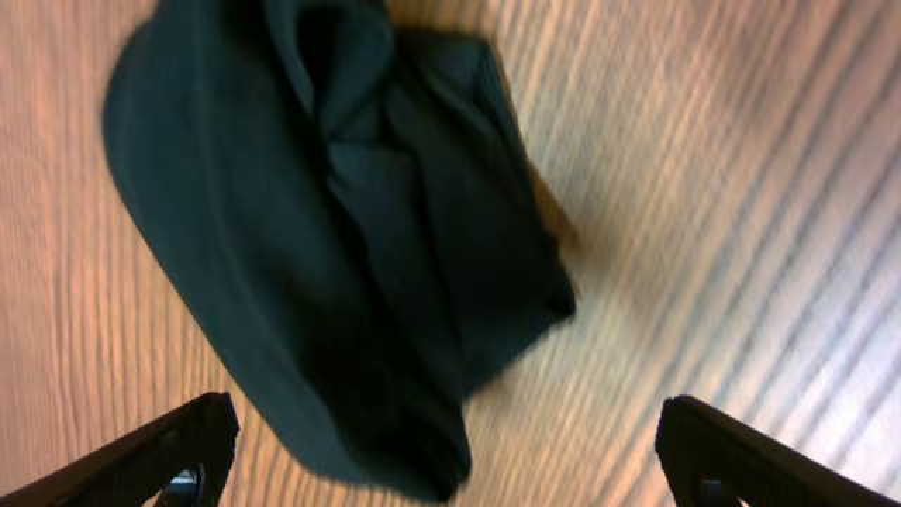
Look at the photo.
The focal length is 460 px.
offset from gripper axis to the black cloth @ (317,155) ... 1.7 inches to the left; 1.5 inches up
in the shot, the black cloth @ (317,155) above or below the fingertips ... above
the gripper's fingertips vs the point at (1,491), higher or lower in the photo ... higher
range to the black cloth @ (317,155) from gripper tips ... 3.9 inches
